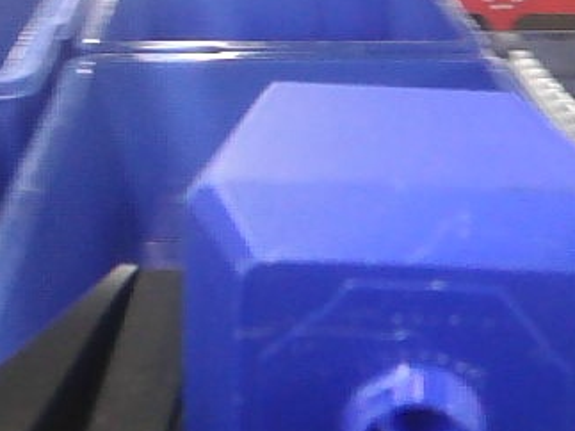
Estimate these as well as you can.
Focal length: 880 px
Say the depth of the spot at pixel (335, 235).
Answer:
roughly 8.0 cm
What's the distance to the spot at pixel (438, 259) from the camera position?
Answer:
roughly 7.8 cm
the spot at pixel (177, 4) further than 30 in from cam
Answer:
yes
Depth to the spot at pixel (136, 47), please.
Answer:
roughly 70.8 cm
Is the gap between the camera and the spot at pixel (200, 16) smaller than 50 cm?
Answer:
no
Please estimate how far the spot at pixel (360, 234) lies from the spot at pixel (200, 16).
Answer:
roughly 106.6 cm
